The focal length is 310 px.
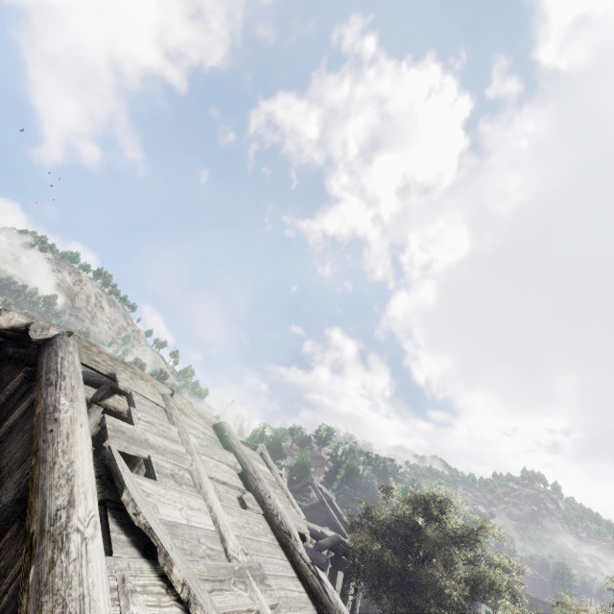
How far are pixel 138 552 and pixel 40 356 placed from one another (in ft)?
13.0

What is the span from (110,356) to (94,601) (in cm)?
487

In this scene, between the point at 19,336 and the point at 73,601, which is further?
the point at 19,336

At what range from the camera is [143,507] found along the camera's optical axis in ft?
11.9

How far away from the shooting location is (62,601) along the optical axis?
236cm

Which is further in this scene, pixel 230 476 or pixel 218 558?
pixel 230 476

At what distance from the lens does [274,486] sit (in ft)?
29.4

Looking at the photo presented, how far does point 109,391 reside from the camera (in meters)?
8.66

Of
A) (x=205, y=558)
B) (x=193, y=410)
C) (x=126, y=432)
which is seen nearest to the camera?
(x=205, y=558)

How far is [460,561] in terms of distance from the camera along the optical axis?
14.3 metres

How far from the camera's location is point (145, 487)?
4250mm

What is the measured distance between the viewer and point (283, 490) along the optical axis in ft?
30.6

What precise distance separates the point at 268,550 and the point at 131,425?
333 centimetres

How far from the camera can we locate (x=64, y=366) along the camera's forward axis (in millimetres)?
5039

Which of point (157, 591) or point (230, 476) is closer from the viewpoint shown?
point (157, 591)

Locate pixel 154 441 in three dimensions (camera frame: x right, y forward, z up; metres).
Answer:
(-2.70, 5.46, -2.40)

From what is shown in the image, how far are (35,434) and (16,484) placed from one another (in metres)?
0.63

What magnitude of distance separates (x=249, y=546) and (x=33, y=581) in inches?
137

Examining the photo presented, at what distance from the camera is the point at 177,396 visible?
7621 mm

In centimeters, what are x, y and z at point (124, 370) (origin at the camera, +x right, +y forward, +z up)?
(-396, 666, -138)

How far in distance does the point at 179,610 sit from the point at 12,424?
12.1 ft

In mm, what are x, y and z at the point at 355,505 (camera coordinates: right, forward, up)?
(6638, 42062, -27143)

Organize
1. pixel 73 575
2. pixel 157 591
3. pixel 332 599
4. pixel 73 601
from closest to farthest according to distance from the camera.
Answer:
pixel 73 601 < pixel 73 575 < pixel 157 591 < pixel 332 599
